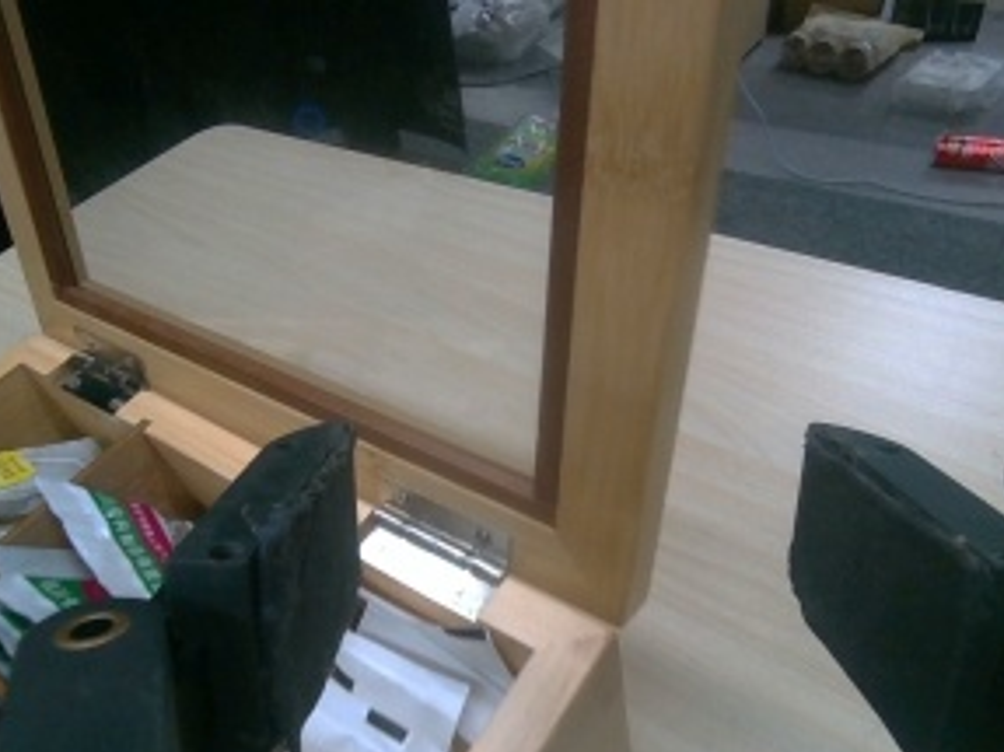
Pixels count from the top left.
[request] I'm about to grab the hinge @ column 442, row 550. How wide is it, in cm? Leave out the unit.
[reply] 2.0
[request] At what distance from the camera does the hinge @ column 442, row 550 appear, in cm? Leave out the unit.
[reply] 17.5
